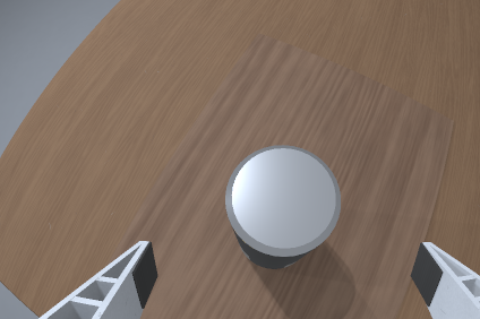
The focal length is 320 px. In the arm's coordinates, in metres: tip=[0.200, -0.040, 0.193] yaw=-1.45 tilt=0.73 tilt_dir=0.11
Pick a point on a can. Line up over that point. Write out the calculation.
Can: at (282, 205)
Spot straight below the gripper: (270, 278)
Offset right in the image ≈ 0.000 m
Offset up in the image ≈ 0.036 m
Image right, in the arm's axes = (cos(yaw), sin(yaw)) = (cos(-1.45), sin(-1.45)) = (0.121, -0.993)
Image up, in the arm's axes = (-sin(yaw), cos(yaw)) = (0.993, 0.121)
Move = offset right * image right + offset up * image up = 0.000 * (0.121, -0.993) + 0.036 * (0.993, 0.121) = (0.036, 0.004) m
Goal = tip + move = (0.200, -0.040) + (0.036, 0.004) = (0.236, -0.036) m
Length of the move = sqrt(0.036^2 + 0.004^2) = 0.036 m
Lined up before moving (within 0.02 m)? 0.036 >= 0.02, so no
